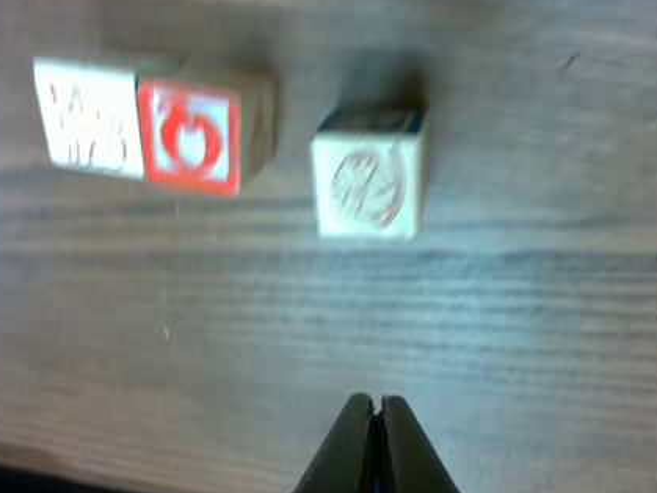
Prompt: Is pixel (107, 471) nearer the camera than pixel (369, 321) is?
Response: no

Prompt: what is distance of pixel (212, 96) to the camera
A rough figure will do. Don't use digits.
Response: one hundred thirty-eight millimetres

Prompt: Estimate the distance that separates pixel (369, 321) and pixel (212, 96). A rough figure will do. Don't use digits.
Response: one hundred five millimetres

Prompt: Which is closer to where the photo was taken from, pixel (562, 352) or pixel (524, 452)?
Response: pixel (562, 352)

